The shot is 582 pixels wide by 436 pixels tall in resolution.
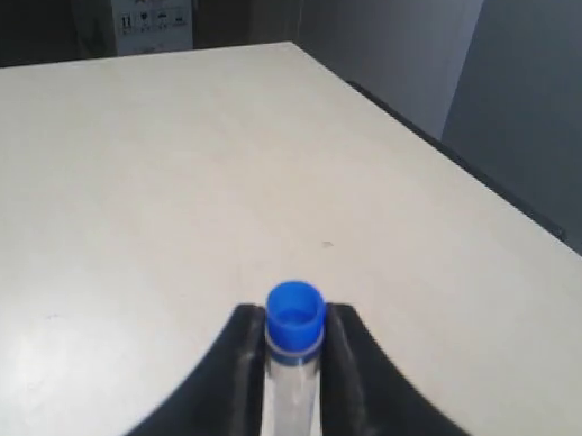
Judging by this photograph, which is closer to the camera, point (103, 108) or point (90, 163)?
point (90, 163)

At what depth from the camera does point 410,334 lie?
1.250ft

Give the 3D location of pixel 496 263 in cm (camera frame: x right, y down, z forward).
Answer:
(16.5, 3.7, 44.9)

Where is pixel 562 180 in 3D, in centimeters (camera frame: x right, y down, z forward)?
(39.9, -5.6, 81.4)

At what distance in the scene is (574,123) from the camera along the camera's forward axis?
0.773 m

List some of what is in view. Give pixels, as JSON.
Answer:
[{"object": "blue-capped tube", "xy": [296, 398]}]

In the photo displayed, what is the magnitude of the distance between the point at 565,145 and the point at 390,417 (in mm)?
825

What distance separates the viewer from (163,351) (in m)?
0.348

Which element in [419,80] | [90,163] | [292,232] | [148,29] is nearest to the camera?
[292,232]

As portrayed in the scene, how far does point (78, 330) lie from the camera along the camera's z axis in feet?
1.159

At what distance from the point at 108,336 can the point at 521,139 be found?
0.725 m

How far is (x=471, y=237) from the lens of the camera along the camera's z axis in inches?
18.56

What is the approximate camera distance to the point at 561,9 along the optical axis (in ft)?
2.466

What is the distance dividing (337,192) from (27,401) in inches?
11.58

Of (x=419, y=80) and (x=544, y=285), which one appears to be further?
(x=419, y=80)

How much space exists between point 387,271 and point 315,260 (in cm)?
5.6

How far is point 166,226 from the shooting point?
44.0 centimetres

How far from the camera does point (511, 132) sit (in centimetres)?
87.8
